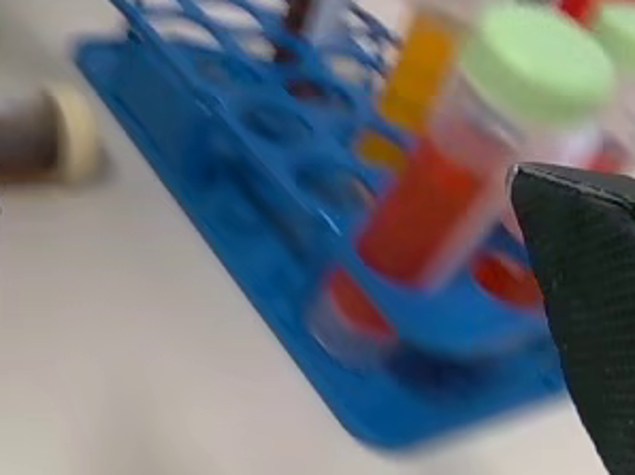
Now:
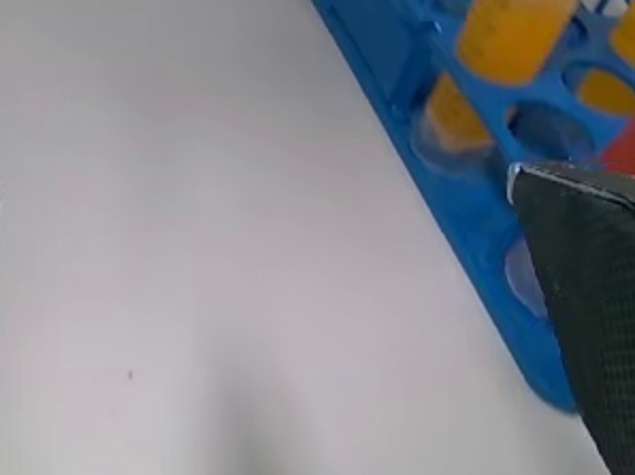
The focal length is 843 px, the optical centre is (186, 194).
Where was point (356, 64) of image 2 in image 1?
[147, 147]
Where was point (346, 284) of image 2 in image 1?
[160, 355]
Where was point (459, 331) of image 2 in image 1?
[275, 389]
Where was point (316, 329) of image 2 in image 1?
[134, 402]
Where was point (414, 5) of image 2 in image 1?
[197, 84]
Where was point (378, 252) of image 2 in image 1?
[188, 321]
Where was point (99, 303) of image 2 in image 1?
out of view
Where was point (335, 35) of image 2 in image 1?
[123, 122]
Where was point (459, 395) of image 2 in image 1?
[284, 451]
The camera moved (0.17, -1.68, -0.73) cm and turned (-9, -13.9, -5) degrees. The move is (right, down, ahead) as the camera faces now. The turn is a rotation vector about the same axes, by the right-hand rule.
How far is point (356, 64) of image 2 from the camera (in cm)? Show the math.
In image 1: (147, 147)
Lens distortion: small
With the camera's turn undone = (147, 147) rotated by (9, 13.9, 5) degrees = (366, 15)
Shift in y = 15 − 64 = -49 px
Pixels from centre = 15 − 194 = -179 px
Depth = (focal length × move down − pixels from centre × move ahead) / shift = (843 × (-1.68) − (-179) × (-0.73)) / (-49) = (-1416.24 − 130.67) / (-49) = -1546.91 / (-49) = 31.6 cm
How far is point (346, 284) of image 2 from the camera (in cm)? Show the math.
In image 1: (160, 355)
Lens distortion: small
With the camera's turn undone = (160, 355) rotated by (9, 13.9, 5) degrees = (358, 228)
Shift in y = 228 − 284 = -56 px
Pixels from centre = 228 − 194 = 34 px
Depth = (focal length × move down − pixels from centre × move ahead) / shift = (843 × (-1.68) − 34 × (-0.73)) / (-56) = (-1416.24 − (-24.82)) / (-56) = -1391.42 / (-56) = 24.8 cm
